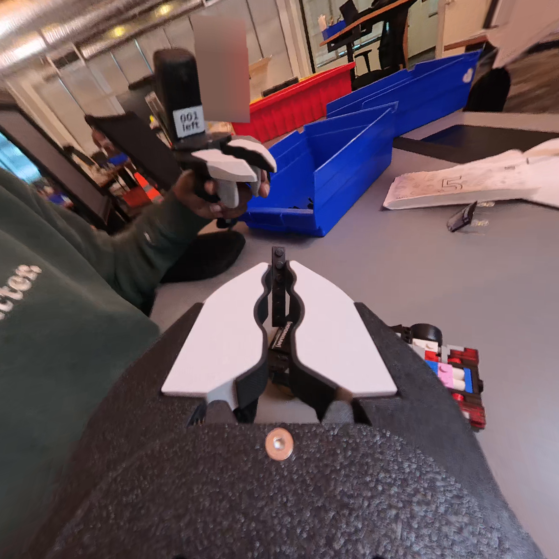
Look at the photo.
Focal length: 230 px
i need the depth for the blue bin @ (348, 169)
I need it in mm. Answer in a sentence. The camera is 354 millimetres from the blue bin @ (348, 169).
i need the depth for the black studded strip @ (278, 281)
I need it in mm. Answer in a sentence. The camera is 136 millimetres from the black studded strip @ (278, 281).
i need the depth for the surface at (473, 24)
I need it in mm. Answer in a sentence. The camera is 3642 millimetres from the surface at (473, 24).
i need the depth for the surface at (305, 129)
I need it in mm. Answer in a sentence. The camera is 549 millimetres from the surface at (305, 129).
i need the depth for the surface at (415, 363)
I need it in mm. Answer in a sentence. The camera is 71 millimetres from the surface at (415, 363).
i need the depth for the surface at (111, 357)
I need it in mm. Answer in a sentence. The camera is 243 millimetres from the surface at (111, 357).
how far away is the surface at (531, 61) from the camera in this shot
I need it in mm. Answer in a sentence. The depth is 2945 millimetres.
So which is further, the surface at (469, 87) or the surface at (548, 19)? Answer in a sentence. My answer is the surface at (469, 87).
